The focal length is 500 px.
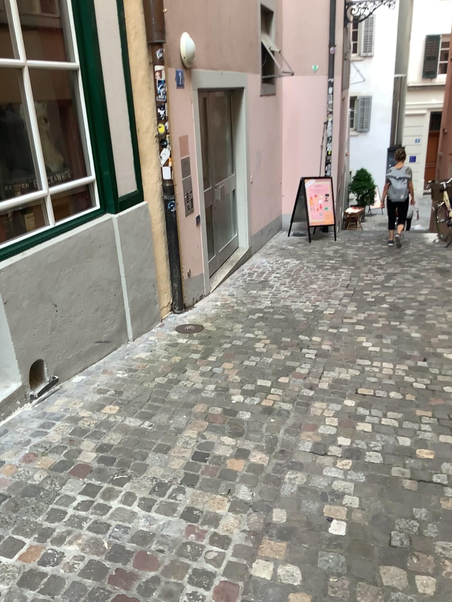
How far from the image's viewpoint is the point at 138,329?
14.2 ft

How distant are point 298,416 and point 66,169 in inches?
90.7

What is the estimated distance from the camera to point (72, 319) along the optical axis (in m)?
3.40

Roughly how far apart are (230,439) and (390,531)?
0.96 meters

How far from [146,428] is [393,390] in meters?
1.68

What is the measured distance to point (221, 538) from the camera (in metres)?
2.05

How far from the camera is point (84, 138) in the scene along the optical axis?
3.52 meters

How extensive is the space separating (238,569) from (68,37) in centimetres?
330

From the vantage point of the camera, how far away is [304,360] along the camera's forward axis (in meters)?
3.92

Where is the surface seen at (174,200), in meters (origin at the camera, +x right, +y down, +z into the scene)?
(-0.48, -0.89, 4.70)

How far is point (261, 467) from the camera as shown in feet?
8.27

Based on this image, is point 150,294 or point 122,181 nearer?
point 122,181

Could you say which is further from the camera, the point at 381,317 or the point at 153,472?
the point at 381,317

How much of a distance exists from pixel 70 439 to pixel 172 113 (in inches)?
118

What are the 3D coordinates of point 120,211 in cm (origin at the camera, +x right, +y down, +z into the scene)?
(-82, -65, 391)

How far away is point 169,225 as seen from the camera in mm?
4719

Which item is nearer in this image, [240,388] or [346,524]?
[346,524]

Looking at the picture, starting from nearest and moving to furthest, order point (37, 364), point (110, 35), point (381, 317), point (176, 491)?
point (176, 491)
point (37, 364)
point (110, 35)
point (381, 317)

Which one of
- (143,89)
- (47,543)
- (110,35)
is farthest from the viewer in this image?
(143,89)

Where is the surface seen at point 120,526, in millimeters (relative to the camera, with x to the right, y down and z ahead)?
(-441, 976, 2096)

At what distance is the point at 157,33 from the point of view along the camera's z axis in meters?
4.03

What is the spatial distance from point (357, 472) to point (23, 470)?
1.64m

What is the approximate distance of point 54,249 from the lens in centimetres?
314
